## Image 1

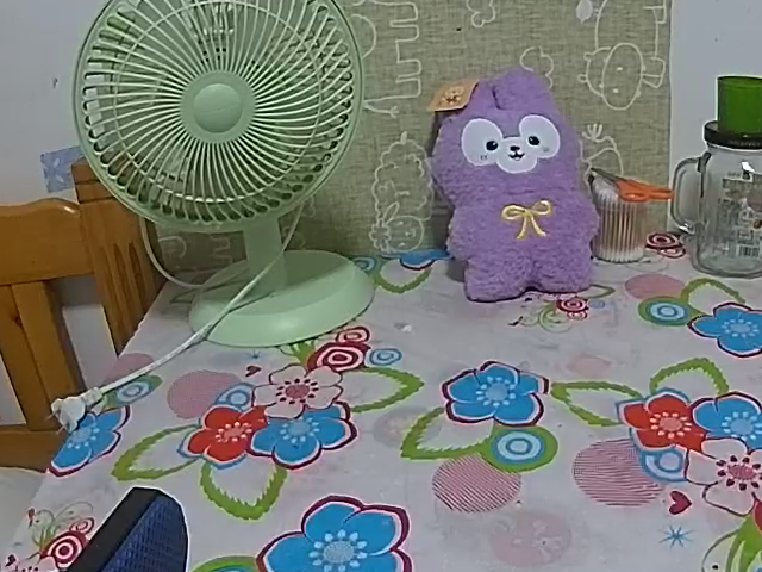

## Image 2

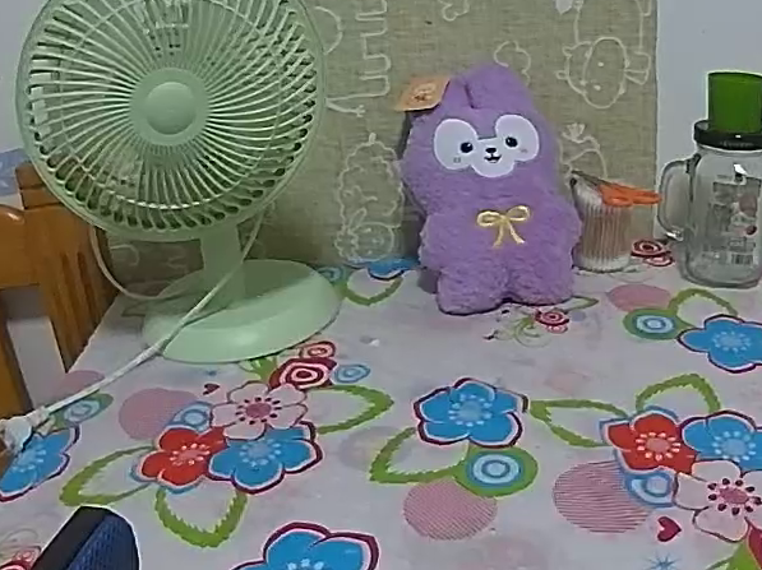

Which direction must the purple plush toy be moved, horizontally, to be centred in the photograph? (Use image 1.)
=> left
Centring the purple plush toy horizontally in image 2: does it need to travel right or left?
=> left
